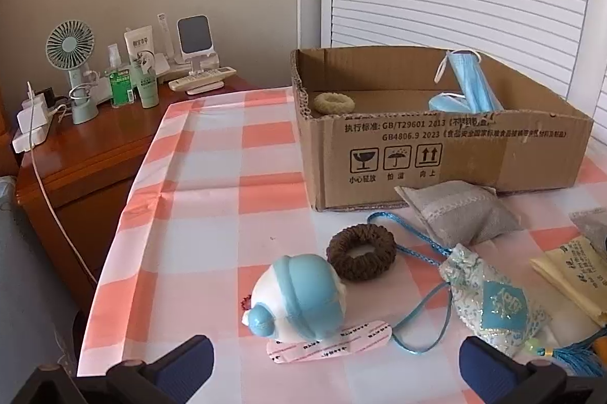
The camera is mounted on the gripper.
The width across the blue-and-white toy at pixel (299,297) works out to 47mm.
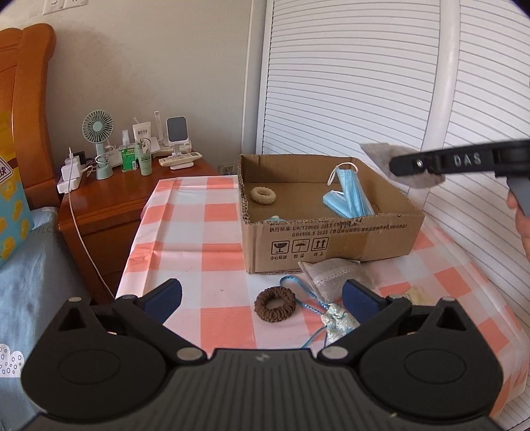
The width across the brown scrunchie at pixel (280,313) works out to 44mm.
